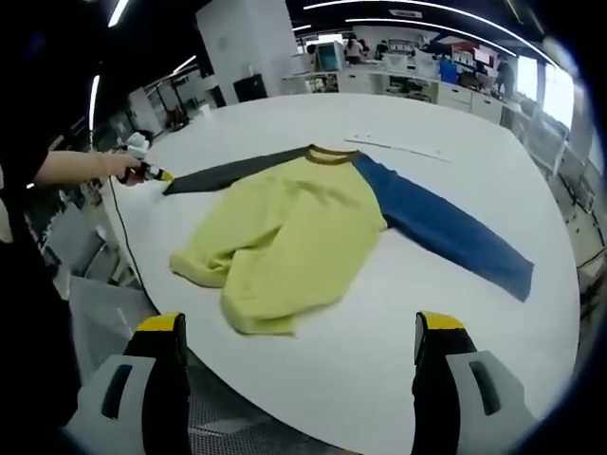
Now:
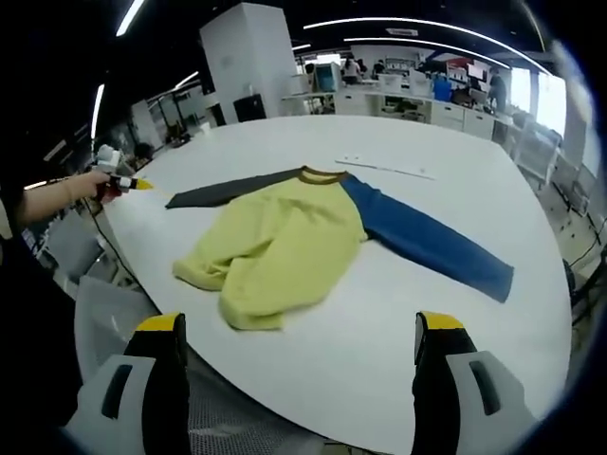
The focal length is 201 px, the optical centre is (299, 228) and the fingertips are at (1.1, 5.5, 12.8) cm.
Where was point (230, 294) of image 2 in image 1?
[234, 292]
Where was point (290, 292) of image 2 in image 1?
[302, 289]
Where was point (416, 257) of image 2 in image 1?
[438, 248]
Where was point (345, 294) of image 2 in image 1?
[364, 292]
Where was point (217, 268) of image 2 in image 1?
[218, 262]
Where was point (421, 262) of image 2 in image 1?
[443, 254]
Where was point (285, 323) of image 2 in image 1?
[297, 327]
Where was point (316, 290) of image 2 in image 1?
[331, 288]
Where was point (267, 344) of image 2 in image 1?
[275, 349]
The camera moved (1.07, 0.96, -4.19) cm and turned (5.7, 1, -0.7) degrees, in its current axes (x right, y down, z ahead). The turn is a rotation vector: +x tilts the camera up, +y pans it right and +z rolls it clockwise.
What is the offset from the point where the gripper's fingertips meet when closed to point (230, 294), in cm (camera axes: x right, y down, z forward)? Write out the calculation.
Match in image 1: (234, 292)
Lens distortion: small
Without the rotation = (234, 292) rotated by (-5.7, -1, 0.7) degrees = (227, 314)
Parallax in y = 314 - 294 = 20 px
Pixels from centre = 314 - 228 = 86 px
Depth = (focal length · move down - pixels from centre · move ahead) / parallax = (201 · 0.96 - 86 · (-4.19)) / 20 = (192.96 - (-360.34)) / 20 = 553.3 / 20 = 27.7 cm
Right of the camera ≈ -10.2 cm
Down from the camera ≈ 9.9 cm
Offset = (right, down, depth) - fingertips = (-10.2, 9.9, 27.7) - (1.1, 5.5, 12.8) = (-11.3, 4.4, 14.9) cm
If I closed now, would that point be between the fingertips? no
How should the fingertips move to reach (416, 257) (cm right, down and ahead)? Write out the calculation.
Match in image 1: (438, 248)
Lens distortion: too large to triangulate
Depth ≈ 28.3 cm
Right of the camera ≈ 19.0 cm
Down from the camera ≈ 4.7 cm
Offset = (right, down, depth) - fingertips = (19.0, 4.7, 28.3) - (1.1, 5.5, 12.8) = (17.9, -0.8, 15.5) cm
If I closed now, would that point be between the fingertips? no
